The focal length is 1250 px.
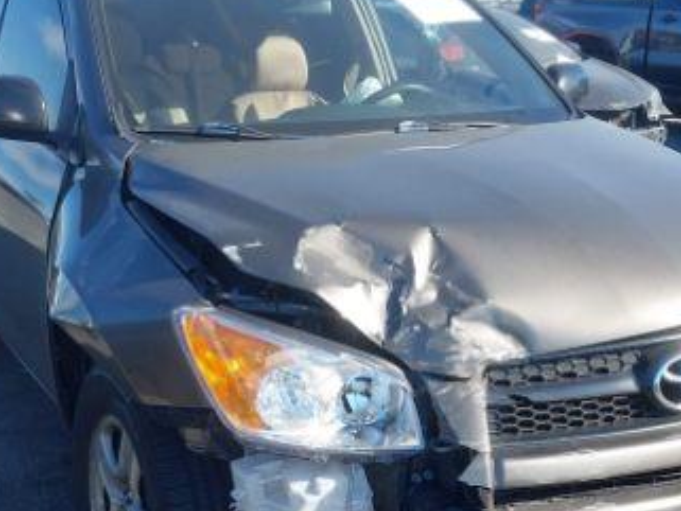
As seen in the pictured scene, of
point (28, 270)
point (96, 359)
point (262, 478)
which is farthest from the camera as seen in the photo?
point (28, 270)

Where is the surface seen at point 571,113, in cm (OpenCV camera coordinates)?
(79, -49, 432)

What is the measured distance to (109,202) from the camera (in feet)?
10.9

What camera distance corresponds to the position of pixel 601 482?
271cm

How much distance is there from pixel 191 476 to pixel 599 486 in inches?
36.2

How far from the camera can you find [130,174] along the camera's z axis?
337cm

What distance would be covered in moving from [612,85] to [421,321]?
23.9 feet

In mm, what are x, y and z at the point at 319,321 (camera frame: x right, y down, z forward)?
(-47, 145, 2744)

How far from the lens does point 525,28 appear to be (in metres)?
11.9

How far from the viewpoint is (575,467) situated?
2.65m

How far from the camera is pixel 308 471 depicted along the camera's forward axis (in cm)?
261

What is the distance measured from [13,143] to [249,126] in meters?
0.91

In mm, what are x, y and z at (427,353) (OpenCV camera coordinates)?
(186, 209, 2663)

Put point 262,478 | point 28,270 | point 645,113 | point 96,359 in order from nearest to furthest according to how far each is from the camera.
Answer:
point 262,478
point 96,359
point 28,270
point 645,113

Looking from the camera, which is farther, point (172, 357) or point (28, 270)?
point (28, 270)

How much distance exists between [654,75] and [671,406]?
12.0 m

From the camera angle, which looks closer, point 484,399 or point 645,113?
point 484,399

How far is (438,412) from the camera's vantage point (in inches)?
103

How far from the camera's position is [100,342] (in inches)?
119

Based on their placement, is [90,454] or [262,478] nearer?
[262,478]

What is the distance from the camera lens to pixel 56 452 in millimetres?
4752

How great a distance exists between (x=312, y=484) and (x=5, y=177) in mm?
2109

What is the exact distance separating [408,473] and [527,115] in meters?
1.90
